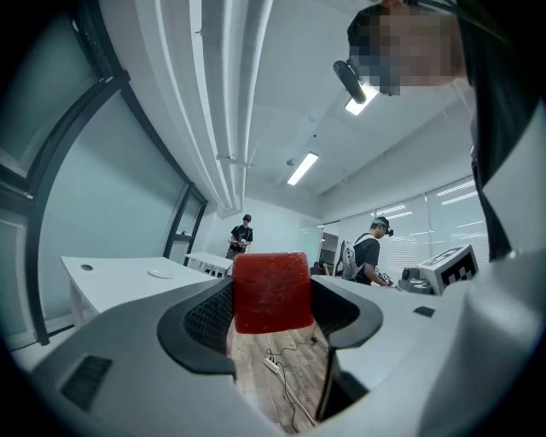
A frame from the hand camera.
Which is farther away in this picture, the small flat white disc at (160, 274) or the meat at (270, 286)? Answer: small flat white disc
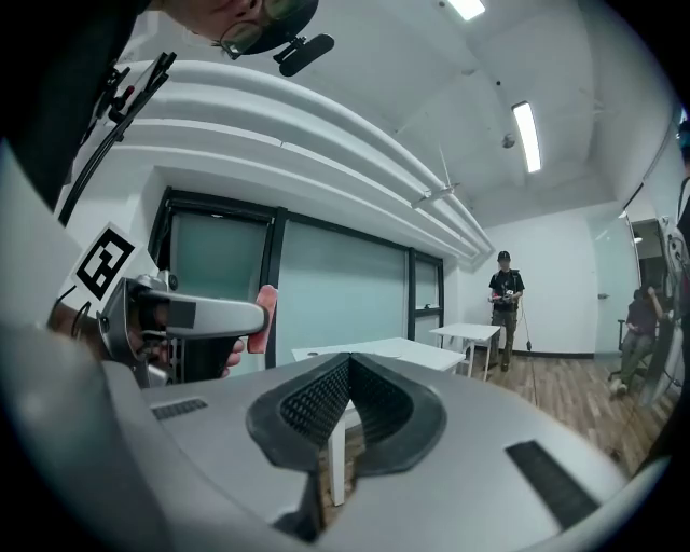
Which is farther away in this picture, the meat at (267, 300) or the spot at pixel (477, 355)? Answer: spot at pixel (477, 355)
